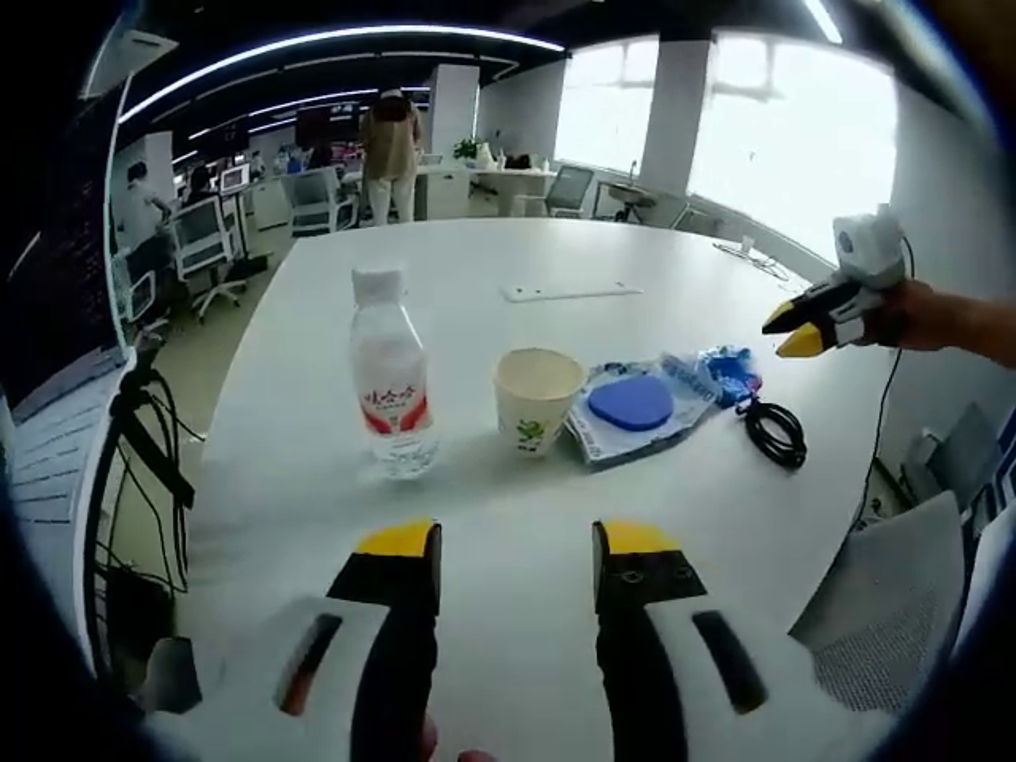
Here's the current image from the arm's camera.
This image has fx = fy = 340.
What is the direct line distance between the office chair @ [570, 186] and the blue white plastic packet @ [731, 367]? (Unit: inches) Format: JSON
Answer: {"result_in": 95.6}
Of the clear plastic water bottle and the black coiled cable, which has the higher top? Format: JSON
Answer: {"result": "clear plastic water bottle"}
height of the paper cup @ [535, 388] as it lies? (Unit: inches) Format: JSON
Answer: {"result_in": 3.1}
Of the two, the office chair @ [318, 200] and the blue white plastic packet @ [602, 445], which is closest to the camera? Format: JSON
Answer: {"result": "blue white plastic packet"}
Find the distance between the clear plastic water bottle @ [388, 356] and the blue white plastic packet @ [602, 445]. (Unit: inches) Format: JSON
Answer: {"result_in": 8.2}
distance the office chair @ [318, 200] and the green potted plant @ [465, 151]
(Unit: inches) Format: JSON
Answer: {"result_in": 67.6}
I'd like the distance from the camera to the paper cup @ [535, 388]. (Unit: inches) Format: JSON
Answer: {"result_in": 11.6}
